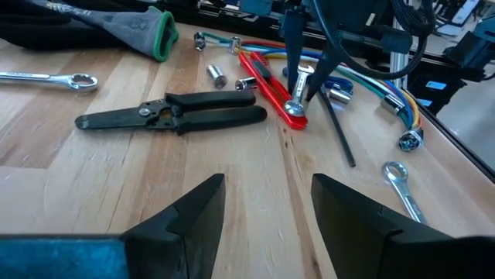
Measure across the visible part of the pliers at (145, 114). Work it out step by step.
True size ~ 16.1 cm
Endpoints: (77, 117), (265, 110)
Size in pixels = sqrt((265 - 77)**2 + (117 - 110)**2) = 188 px
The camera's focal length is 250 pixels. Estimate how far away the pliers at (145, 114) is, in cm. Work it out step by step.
Depth = focal length * true size / size in pixels = 250 * 16.1 / 188 = 21.4 cm
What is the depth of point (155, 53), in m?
0.288
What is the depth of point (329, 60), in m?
0.271
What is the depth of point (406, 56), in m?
0.414
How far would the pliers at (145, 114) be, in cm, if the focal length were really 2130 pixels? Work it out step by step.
Depth = focal length * true size / size in pixels = 2130 * 16.1 / 188 = 182.4 cm
